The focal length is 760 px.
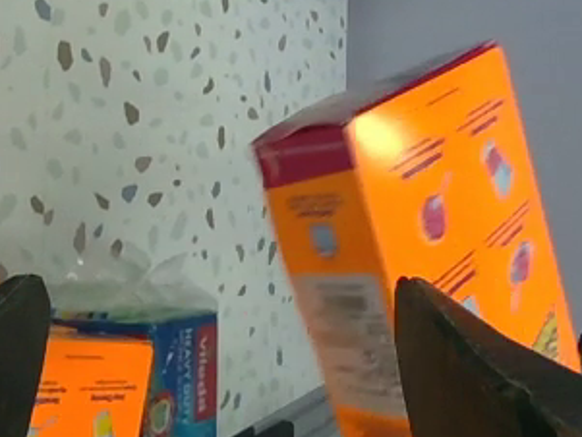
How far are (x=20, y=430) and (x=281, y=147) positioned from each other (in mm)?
124

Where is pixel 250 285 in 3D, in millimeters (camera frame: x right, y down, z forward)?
(-39, 62, 712)

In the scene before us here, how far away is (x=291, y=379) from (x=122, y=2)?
445mm

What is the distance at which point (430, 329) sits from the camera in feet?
0.404

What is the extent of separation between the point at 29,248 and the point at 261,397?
35.3cm

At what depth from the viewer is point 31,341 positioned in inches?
5.37

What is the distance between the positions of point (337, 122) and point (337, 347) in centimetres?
7.6

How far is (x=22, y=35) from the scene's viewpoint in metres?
0.436

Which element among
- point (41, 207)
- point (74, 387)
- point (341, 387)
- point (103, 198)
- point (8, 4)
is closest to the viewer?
point (341, 387)

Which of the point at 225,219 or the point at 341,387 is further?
the point at 225,219

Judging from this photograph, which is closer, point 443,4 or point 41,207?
point 41,207

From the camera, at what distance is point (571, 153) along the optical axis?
0.842m

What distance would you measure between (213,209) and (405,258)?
42.5 cm

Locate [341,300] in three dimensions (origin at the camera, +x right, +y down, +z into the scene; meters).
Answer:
(0.016, 0.026, 0.242)

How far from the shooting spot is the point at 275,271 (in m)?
0.760

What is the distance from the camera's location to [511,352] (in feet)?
0.342

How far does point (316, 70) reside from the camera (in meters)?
0.832

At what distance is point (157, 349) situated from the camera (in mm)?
373

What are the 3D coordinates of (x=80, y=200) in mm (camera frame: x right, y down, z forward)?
(-139, -12, 492)

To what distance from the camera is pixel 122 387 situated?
33.0 cm

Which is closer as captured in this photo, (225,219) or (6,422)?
(6,422)

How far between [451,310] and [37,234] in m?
0.382

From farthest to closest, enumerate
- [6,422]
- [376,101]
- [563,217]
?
[563,217] > [376,101] > [6,422]
